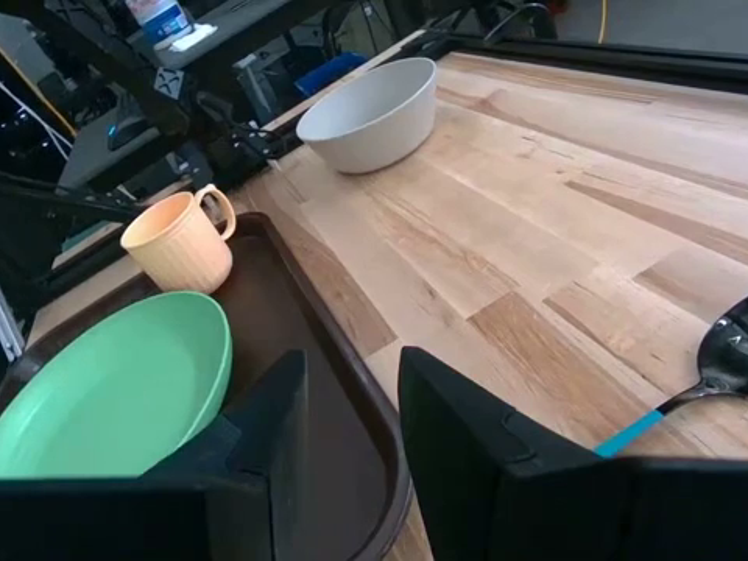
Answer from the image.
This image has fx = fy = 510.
Operator: Of right or left, which half of the picture contains the cup?
Robot: left
Operator: Suppose the cup gets nudged to the left in the picture; would it end up more centred?
Robot: no
